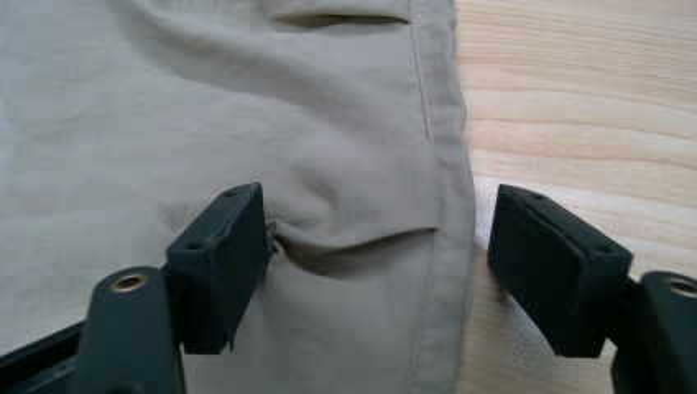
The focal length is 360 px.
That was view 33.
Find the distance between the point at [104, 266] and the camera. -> 9.5 cm
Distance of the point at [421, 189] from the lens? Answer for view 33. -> 11.2 cm
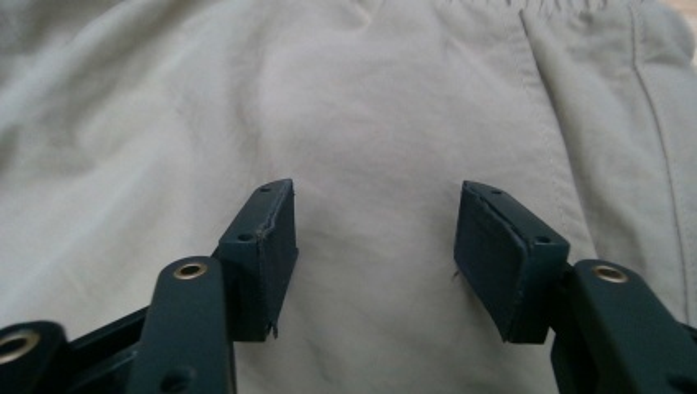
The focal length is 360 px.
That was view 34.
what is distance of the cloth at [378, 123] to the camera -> 16.3 cm
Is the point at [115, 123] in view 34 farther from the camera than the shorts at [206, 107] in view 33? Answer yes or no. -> yes
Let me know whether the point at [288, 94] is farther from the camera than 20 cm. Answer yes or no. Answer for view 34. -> no
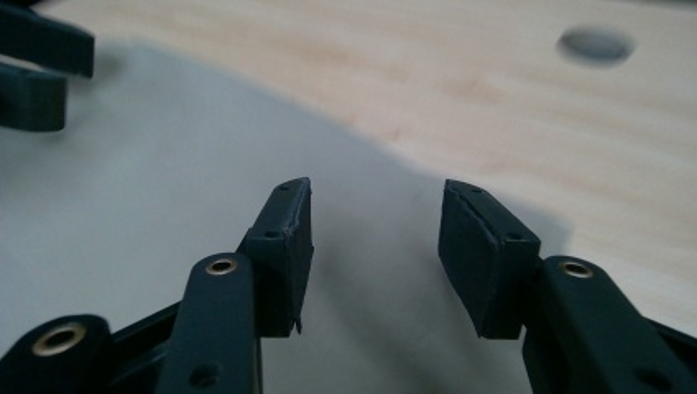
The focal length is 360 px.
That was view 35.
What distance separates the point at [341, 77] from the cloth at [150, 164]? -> 14.4 cm
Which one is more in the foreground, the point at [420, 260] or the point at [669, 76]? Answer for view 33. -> the point at [420, 260]
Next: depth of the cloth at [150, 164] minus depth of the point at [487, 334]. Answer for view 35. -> 14.8 cm
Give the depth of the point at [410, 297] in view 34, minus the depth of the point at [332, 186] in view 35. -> -7.6 cm
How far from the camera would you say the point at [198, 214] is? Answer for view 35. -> 20.1 cm
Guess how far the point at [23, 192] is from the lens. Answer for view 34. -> 15.1 cm
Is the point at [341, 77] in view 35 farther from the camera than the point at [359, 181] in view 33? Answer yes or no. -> yes
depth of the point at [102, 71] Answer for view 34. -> 17.1 cm
